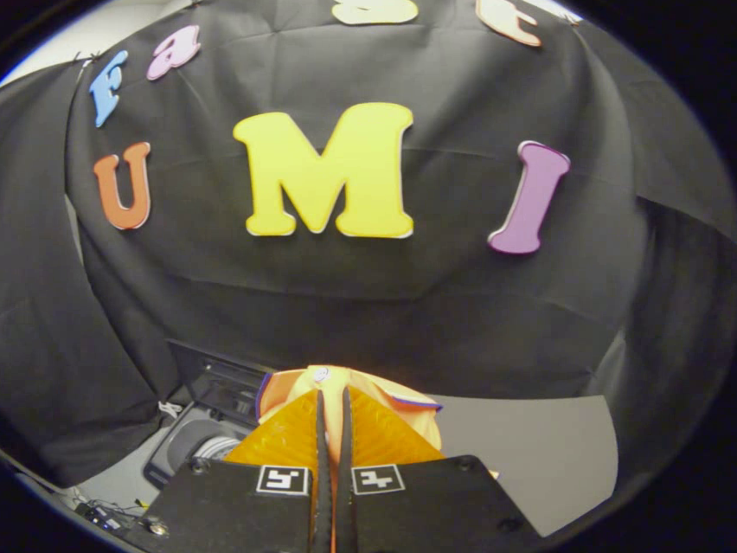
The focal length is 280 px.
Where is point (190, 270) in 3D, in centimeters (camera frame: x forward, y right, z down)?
(67.7, -50.2, -2.2)

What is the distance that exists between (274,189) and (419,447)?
1.844 ft

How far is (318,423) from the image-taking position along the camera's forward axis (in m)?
0.100

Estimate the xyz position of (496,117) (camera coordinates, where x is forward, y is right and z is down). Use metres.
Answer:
(0.412, 0.261, -0.353)

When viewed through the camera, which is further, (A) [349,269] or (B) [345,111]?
(A) [349,269]

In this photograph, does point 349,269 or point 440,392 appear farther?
point 440,392

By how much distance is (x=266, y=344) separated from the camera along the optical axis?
2.526 ft

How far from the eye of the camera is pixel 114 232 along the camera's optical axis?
2.135 ft

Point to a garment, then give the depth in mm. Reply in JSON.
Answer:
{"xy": [381, 393], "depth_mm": 146}

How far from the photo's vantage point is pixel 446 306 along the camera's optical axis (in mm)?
636

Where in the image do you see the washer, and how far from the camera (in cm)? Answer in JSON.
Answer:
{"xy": [200, 437], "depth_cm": 44.7}

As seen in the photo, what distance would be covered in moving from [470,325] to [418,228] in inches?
12.24

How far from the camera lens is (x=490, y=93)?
0.387m

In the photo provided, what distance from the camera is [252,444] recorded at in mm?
77

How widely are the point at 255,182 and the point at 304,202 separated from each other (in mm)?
122

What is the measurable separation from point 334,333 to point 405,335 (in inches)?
7.22

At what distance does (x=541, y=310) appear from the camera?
0.606 meters

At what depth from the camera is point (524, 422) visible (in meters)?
0.506

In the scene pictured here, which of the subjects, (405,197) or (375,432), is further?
(405,197)
